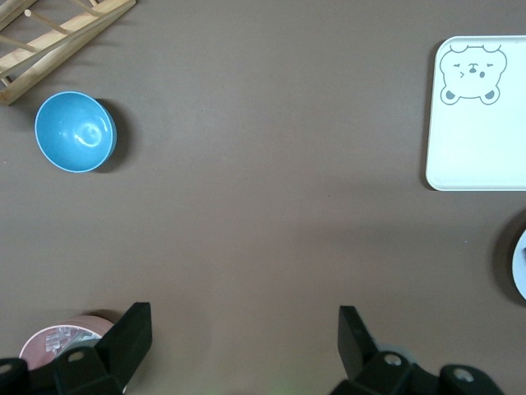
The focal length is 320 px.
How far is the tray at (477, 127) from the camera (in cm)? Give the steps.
True span ≈ 26.6 cm
Opposite edges: (476, 37), (476, 189)
Span in the image = 189 − 37 = 152 px
Distance = focal length × true span / span in the image = 320 × 26.6 / 152 = 56.0 cm
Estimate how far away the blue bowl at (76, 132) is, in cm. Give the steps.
True span ≈ 13.2 cm
Opposite edges: (47, 159), (101, 105)
Span in the image = √((101 − 47)² + (159 − 105)²) = 76 px
Distance = focal length × true span / span in the image = 320 × 13.2 / 76 = 55.6 cm
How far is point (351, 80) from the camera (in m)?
0.564
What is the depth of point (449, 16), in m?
0.543
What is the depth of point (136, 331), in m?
0.133
